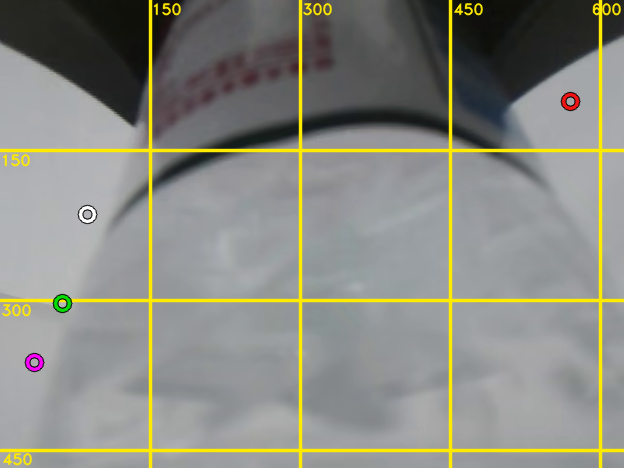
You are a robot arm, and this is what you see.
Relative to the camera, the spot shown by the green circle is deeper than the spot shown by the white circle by 3.9 inches.
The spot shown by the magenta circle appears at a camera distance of 16.0 inches.
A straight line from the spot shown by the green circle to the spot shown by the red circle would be 16.2 inches long.
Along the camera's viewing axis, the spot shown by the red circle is 9.5 inches out.
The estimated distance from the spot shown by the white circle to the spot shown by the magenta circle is 6.4 inches.
